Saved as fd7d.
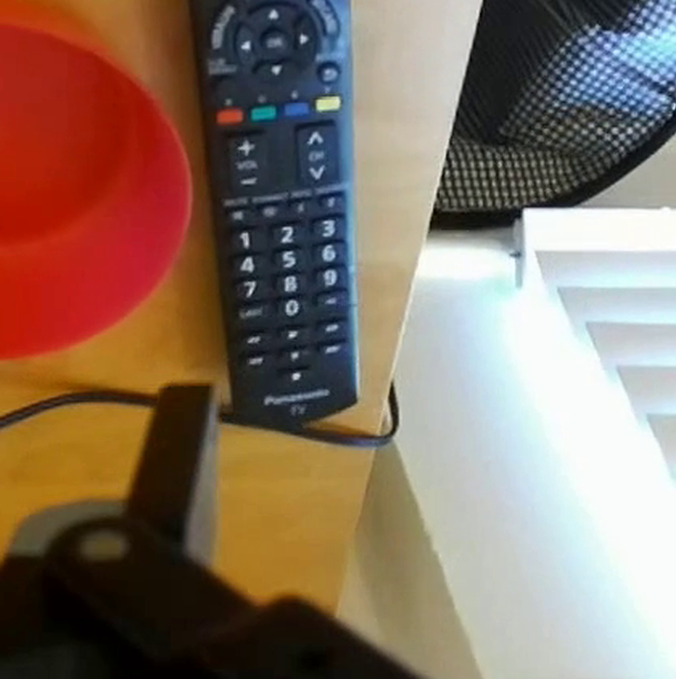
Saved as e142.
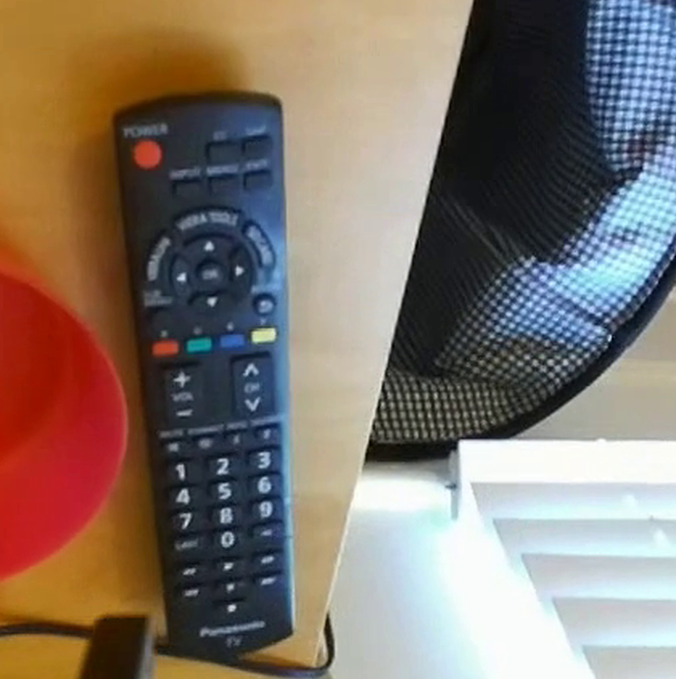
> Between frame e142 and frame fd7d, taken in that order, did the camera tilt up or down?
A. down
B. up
A
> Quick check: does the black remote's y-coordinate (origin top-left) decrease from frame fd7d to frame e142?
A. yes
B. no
B
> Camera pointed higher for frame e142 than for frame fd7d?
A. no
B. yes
B
